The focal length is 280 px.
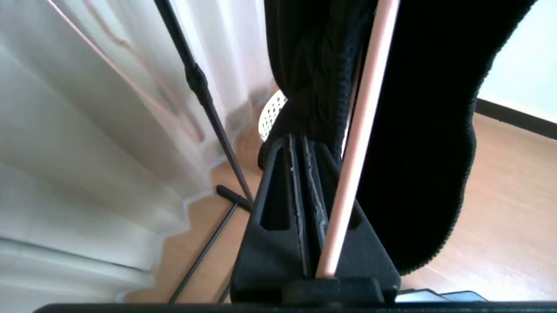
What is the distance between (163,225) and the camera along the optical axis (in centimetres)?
111.6

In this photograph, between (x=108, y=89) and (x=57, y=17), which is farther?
(x=108, y=89)

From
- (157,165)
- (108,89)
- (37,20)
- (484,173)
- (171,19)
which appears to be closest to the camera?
(171,19)

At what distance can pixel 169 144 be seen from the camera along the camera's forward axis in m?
0.919

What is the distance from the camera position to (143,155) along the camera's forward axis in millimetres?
908

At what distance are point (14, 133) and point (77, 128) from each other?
141 mm

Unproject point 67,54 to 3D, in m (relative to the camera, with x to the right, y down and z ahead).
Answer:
(-0.416, -0.205, 0.561)

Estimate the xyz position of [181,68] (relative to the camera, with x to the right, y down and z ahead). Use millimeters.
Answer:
(-288, -269, 859)

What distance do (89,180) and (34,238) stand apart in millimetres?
167

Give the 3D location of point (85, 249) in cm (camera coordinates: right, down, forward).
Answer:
(-51.9, 25.2, 76.6)

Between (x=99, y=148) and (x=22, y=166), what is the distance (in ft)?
0.538

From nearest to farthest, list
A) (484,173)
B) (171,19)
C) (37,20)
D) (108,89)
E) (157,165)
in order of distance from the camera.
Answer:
(171,19)
(37,20)
(108,89)
(157,165)
(484,173)

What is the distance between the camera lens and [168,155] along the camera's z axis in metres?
0.963

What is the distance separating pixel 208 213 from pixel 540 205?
4.513ft

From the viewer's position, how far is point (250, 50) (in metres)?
1.154

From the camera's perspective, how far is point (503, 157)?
1.261 meters

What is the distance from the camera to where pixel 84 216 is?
2.514 feet

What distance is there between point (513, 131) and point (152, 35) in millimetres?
1567

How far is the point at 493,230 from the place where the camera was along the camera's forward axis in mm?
1111

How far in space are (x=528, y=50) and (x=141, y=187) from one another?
1510 millimetres

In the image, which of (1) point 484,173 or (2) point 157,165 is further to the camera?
(1) point 484,173

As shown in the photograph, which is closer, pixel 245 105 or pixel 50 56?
pixel 50 56

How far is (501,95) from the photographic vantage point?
1.275 metres
